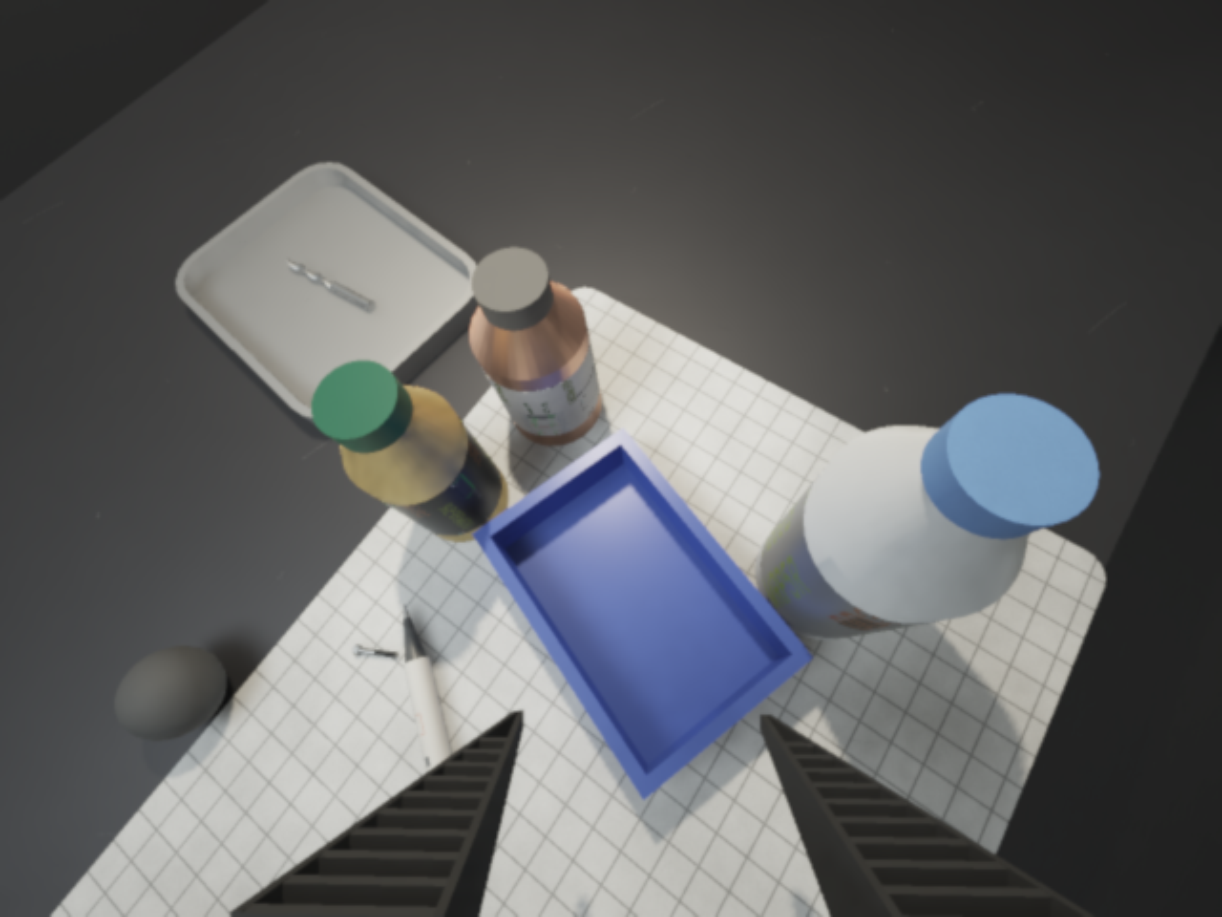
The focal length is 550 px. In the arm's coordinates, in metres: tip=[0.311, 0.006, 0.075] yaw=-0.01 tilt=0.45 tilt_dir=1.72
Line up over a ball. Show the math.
Ball: at (170, 692)
Going straight down, the gripper lands at: (646, 702)
Gap right in the image ≈ -0.203 m
Gap up in the image ≈ 0.001 m
Image right, in the arm's axes = (cos(yaw), sin(yaw)) = (cos(-0.01), sin(-0.01)) = (1.000, -0.010)
Image up, in the arm's axes = (-sin(yaw), cos(yaw)) = (0.010, 1.000)
Move = gap right * image right + gap up * image up = -0.203 * (1.000, -0.010) + 0.001 * (0.010, 1.000) = (-0.203, 0.003) m
Goal = tip + move = (0.311, 0.006) + (-0.203, 0.003) = (0.108, 0.009) m
Distance to move = sqrt((-0.203)^2 + 0.003^2) = 0.203 m
Lined up to begin with (within 0.02 m)? 0.203 >= 0.02, so no
